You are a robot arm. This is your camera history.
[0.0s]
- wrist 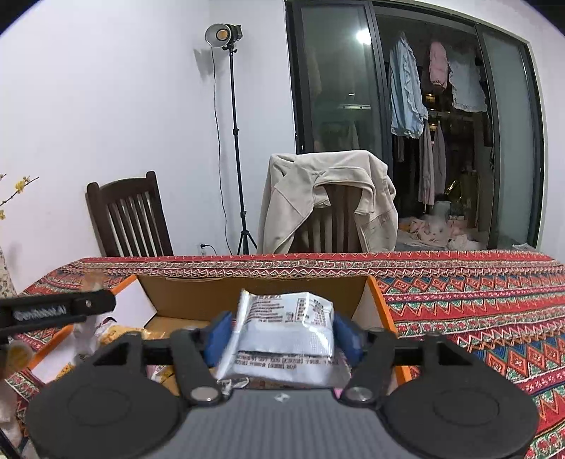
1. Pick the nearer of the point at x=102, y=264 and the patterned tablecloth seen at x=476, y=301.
The patterned tablecloth seen at x=476, y=301, it seems.
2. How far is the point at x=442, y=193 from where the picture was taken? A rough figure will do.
The camera is 9 feet from the point at x=442, y=193.
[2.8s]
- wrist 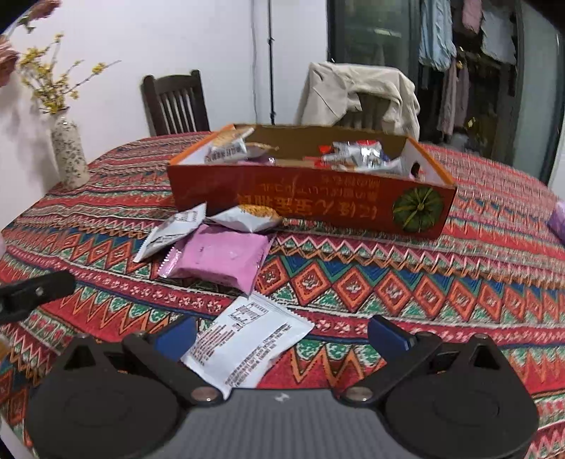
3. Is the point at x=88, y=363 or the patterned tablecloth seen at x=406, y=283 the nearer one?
It looks like the point at x=88, y=363 is nearer.
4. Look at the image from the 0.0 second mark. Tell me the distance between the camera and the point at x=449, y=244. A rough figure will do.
7 feet.
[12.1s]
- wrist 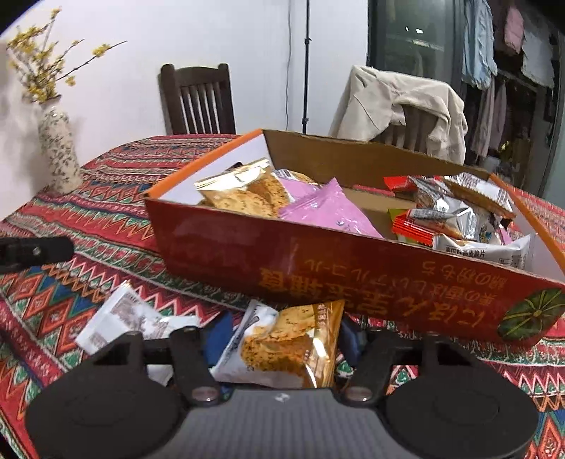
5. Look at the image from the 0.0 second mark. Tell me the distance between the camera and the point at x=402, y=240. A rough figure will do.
9 feet, roughly.
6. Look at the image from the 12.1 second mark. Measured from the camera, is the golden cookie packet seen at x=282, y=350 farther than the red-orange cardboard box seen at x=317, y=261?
no
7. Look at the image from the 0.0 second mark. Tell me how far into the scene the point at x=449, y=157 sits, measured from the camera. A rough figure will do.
Estimated at 9 feet.
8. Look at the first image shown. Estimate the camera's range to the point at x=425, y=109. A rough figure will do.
Maybe 6 feet.
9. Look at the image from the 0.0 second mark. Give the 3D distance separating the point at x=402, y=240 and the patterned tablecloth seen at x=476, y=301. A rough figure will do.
I'd say 9 feet.
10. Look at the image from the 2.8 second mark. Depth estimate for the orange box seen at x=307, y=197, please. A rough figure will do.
1 foot or so.
